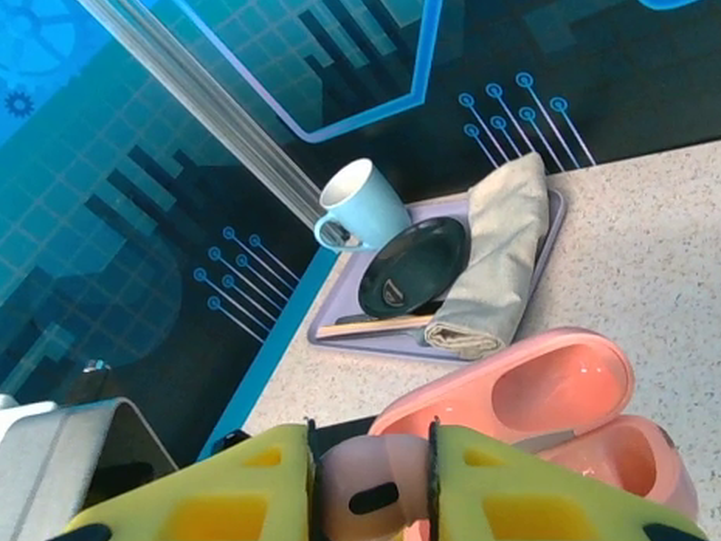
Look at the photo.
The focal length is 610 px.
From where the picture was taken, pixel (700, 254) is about 19.2 in away.
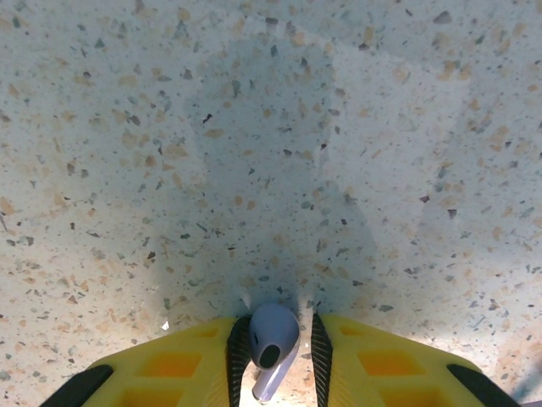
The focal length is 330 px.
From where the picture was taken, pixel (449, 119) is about 3.0 in away.
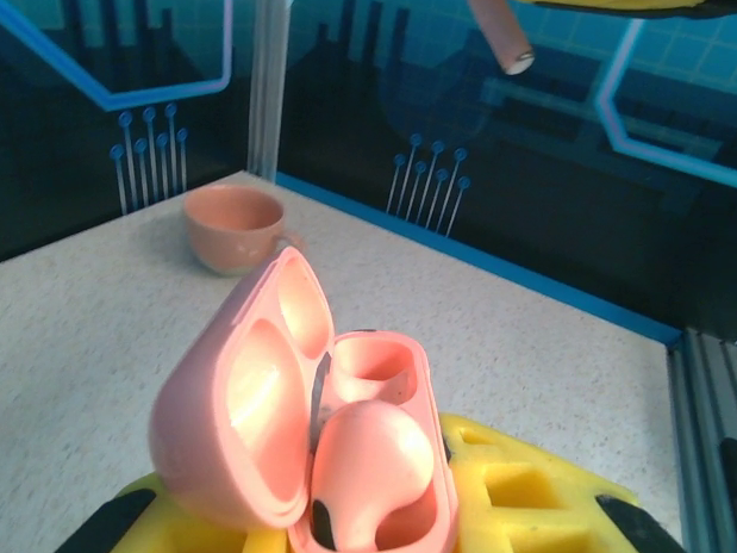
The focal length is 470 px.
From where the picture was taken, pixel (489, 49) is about 24.1 in away.
